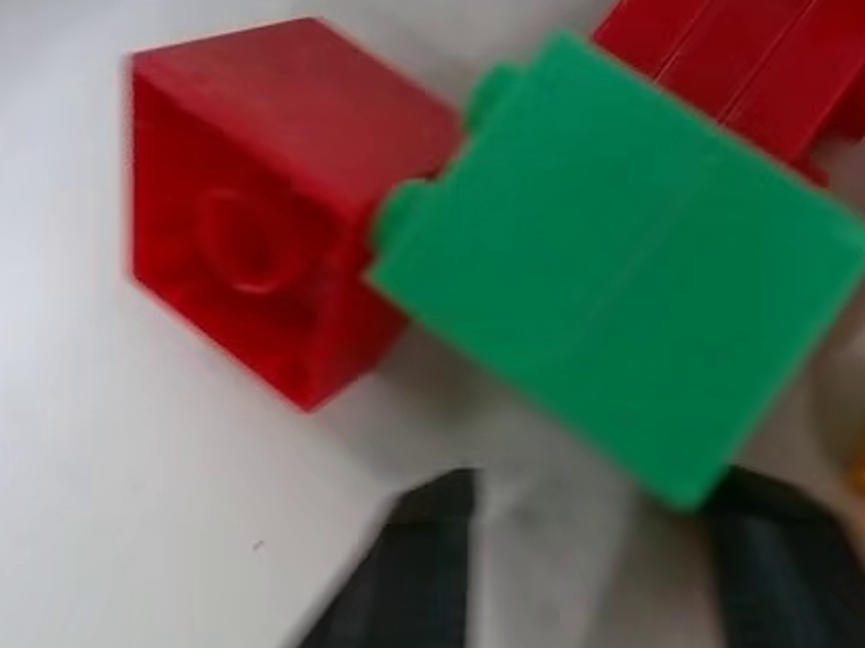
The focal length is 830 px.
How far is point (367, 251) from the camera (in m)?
0.085
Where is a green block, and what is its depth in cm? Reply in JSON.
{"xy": [609, 249], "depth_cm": 7.7}
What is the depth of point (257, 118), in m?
0.084
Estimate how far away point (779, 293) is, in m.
0.074
